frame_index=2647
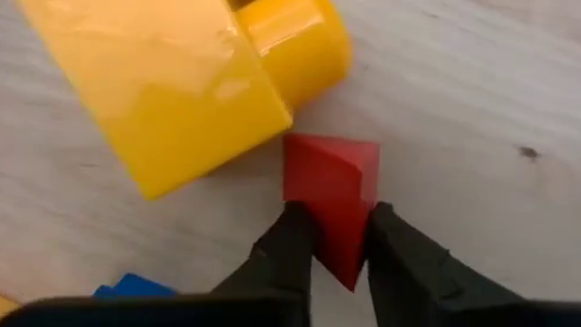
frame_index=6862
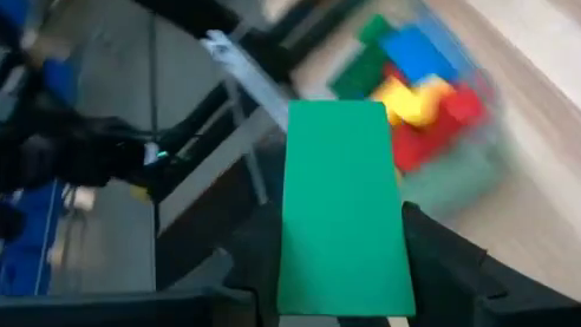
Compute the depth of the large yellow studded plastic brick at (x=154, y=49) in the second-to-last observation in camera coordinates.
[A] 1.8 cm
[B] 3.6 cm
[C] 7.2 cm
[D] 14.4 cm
C
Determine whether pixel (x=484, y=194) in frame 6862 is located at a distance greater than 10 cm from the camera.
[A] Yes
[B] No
A
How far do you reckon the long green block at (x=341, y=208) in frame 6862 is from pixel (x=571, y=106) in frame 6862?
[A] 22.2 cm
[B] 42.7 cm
A
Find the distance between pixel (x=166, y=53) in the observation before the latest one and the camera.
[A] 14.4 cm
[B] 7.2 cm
B
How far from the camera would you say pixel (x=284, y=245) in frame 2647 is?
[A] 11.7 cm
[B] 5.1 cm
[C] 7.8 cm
C
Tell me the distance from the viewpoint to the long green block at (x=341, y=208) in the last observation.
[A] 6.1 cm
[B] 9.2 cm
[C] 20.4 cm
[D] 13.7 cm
B
